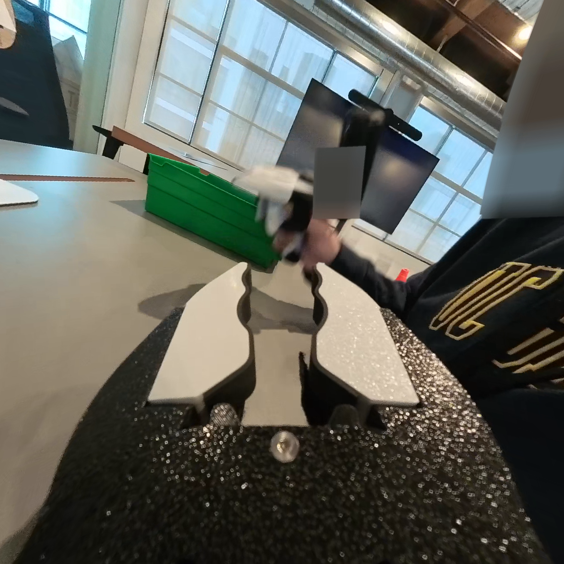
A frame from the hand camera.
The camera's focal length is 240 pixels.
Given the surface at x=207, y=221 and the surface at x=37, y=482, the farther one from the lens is the surface at x=207, y=221.
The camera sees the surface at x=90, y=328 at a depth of 18 cm.
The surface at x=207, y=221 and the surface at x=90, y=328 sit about 31 cm from each other.
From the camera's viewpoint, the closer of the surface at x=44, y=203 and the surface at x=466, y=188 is the surface at x=44, y=203.
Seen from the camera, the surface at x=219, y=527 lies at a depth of 4 cm.
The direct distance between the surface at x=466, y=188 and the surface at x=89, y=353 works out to 545 cm.
